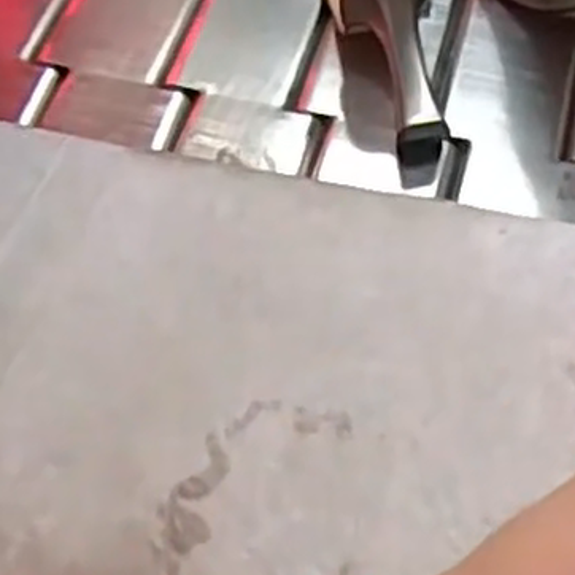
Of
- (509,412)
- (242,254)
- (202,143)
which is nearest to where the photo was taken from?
(509,412)

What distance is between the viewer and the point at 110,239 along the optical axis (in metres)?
0.429

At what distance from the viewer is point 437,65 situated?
21.48 inches

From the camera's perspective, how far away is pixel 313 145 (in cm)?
51.7

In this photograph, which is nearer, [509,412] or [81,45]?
[509,412]

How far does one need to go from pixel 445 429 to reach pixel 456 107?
0.868 ft

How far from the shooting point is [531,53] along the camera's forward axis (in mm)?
565

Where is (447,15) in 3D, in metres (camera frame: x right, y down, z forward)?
(0.080, -0.137, 0.559)

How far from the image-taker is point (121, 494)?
37.4 centimetres

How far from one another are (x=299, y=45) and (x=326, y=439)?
241mm

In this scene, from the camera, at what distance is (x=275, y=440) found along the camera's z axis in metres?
0.381

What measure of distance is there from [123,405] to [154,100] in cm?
19.3

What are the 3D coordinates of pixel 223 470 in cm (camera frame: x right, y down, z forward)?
(-2.0, 5.9, 37.7)

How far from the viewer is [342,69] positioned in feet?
1.790

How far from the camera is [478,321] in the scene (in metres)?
0.398

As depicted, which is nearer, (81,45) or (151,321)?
(151,321)

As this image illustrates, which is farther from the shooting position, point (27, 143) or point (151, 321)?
point (27, 143)

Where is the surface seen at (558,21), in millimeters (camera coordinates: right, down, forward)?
(135, -133, 552)

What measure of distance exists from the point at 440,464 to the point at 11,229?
0.593ft

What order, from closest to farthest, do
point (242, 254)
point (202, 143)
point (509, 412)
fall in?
point (509, 412) → point (242, 254) → point (202, 143)

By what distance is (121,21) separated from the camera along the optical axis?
562mm

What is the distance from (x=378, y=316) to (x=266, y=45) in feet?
0.667

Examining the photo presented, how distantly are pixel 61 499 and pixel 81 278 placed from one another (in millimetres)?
83
